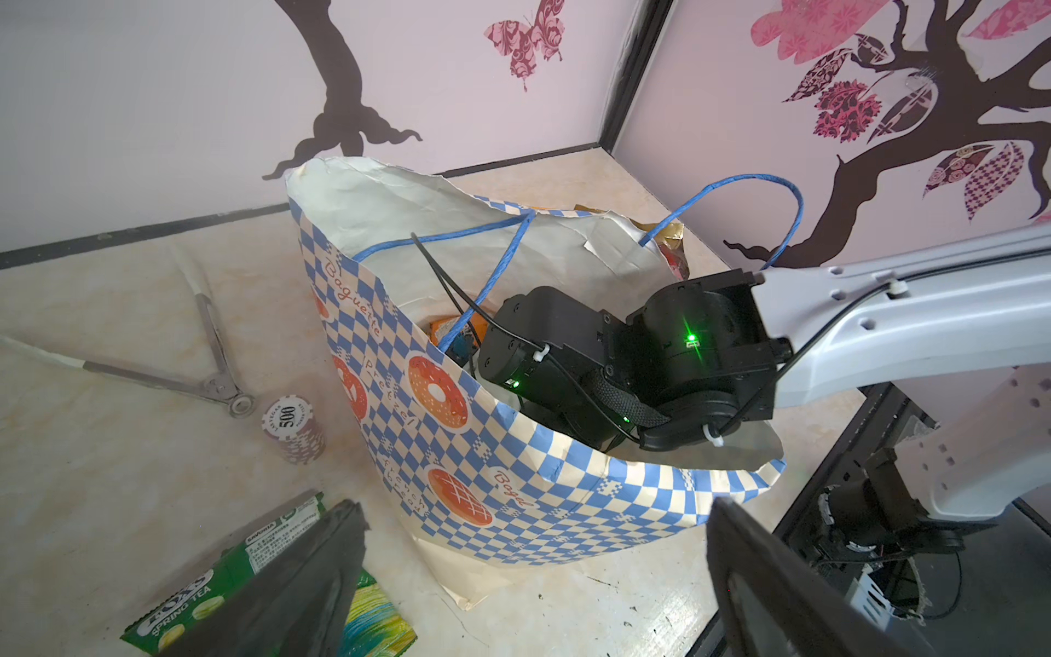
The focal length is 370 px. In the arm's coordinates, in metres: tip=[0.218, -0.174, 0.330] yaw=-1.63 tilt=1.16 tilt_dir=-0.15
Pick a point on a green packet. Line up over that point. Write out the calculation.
Green packet: at (377, 633)
Where the gripper would land: (460, 606)
Offset right in the picture ≈ -0.065 m
Offset up in the picture ≈ -0.017 m
Picture right, in the arm's axes = (cos(yaw), sin(yaw)) = (cos(-1.63), sin(-1.63)) = (-0.059, -0.998)
Picture up, in the arm's axes = (-sin(yaw), cos(yaw)) = (0.998, -0.059)
Move = offset right · picture right + offset up · picture up = -0.065 · (-0.059, -0.998) + (-0.017) · (0.998, -0.059) = (-0.013, 0.066) m
Goal = tip + move = (0.218, -0.174) + (-0.013, 0.066) = (0.205, -0.108) m
Length of the move = √((-0.013)² + 0.066²) = 0.067 m
Lined up before moving (within 0.02 m)? 0.067 ≥ 0.02, so no
